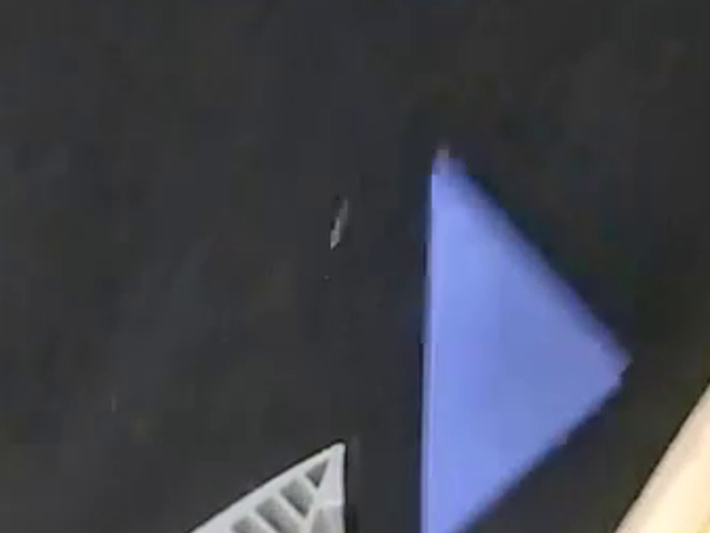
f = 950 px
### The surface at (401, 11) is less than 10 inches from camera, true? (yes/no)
yes

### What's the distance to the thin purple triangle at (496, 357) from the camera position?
6.9 inches

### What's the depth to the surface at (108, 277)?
6.9 inches

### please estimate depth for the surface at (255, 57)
6.6 inches

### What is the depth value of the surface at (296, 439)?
7.0 inches

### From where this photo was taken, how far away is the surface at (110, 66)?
6.7 inches

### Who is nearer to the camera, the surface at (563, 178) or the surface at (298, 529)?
the surface at (298, 529)

